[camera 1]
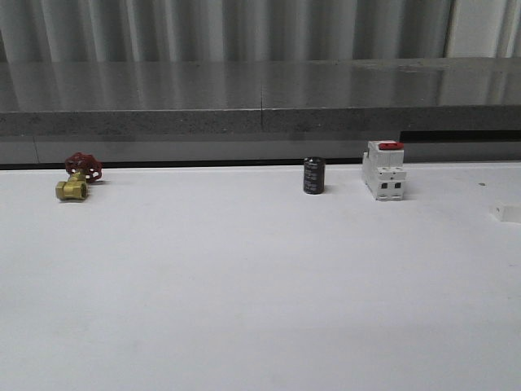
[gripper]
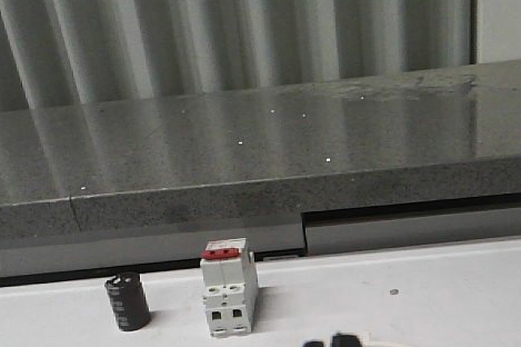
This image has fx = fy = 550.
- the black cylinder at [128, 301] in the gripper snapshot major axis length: 5.3 cm.
